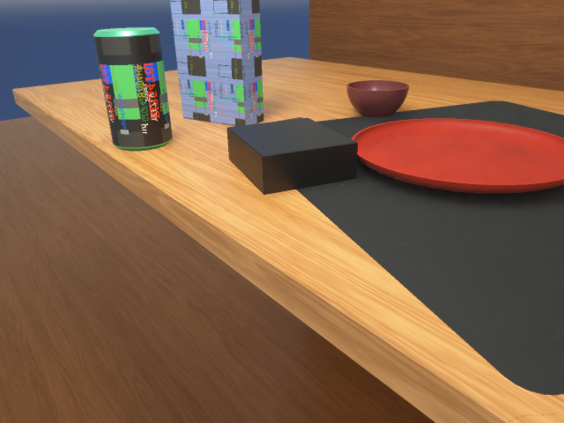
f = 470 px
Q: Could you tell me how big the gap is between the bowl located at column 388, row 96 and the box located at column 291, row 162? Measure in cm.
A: Approx. 14.4 cm
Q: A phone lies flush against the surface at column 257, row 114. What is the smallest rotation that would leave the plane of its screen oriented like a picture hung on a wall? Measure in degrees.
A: Approx. 0°
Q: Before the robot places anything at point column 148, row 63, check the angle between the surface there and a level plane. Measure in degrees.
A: Approx. 90°
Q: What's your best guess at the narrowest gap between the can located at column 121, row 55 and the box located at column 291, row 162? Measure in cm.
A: Approx. 9.2 cm
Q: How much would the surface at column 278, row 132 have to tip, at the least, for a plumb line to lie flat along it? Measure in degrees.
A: Approx. 90°
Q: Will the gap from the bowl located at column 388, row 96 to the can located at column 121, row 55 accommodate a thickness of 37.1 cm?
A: No
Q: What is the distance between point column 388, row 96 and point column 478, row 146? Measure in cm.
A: Approx. 15.3 cm
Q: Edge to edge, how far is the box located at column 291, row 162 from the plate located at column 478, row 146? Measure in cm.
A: Approx. 0.7 cm
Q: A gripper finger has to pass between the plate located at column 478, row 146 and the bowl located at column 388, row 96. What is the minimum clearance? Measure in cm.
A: Approx. 7.1 cm
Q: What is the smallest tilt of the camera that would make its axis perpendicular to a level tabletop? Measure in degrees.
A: Approx. 65°
